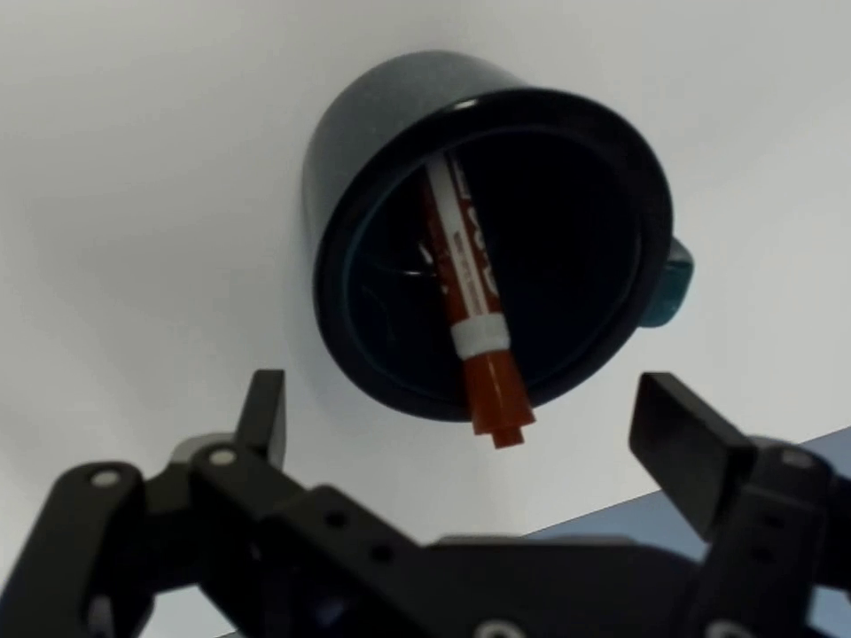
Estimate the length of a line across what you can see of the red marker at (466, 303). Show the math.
Physical size ≈ 1.6 cm
Edge pixels: (446, 309), (498, 294)
Apparent size = √((498 - 446)² + (309 - 294)²) = 54 px
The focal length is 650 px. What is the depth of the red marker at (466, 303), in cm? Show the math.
Depth = focal length × physical size / apparent size = 650 × 1.6 / 54 = 19.3 cm
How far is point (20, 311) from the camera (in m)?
0.27
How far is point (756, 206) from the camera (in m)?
0.28
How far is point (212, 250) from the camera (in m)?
0.27
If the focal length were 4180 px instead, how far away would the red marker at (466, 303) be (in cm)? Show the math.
Depth = focal length × physical size / apparent size = 4180 × 1.6 / 54 = 123.9 cm
